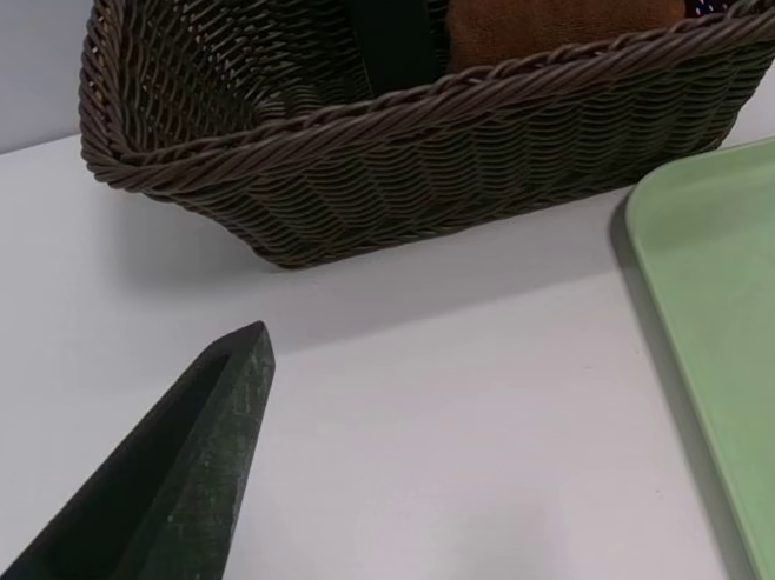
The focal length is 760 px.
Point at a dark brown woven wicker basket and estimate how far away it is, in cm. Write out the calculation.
Location: (310, 170)
Edges: (80, 104), (740, 104)
Size in pixels = 740 - 80 = 660 px
Actual size ~ 27.0 cm
Depth = focal length * actual size / size in pixels = 760 * 27.0 / 660 = 31.1 cm
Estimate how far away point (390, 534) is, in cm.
28.7
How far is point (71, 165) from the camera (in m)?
0.453
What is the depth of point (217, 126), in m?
0.385
